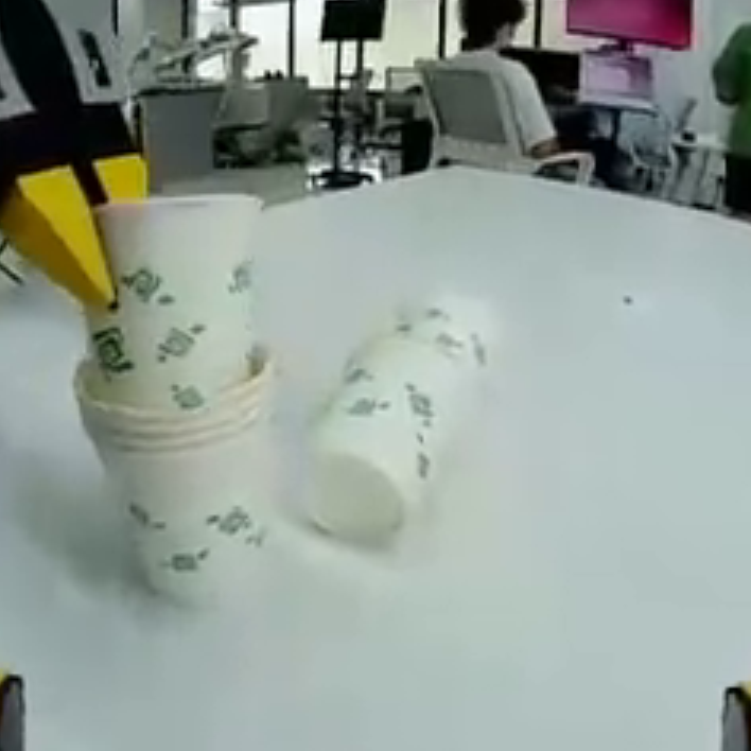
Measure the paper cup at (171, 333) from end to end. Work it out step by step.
Real size ≈ 6.8 cm
Edges: (168, 407), (178, 197)
Size in the image = sqrt((178 - 168)^2 + (407 - 197)^2) = 210 px
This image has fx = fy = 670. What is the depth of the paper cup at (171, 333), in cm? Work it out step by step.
Depth = focal length * real size / size in the image = 670 * 6.8 / 210 = 21.7 cm
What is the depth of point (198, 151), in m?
5.031
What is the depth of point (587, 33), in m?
2.663
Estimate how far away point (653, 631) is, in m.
0.249
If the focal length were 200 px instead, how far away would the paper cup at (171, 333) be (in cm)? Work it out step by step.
Depth = focal length * real size / size in the image = 200 * 6.8 / 210 = 6.5 cm
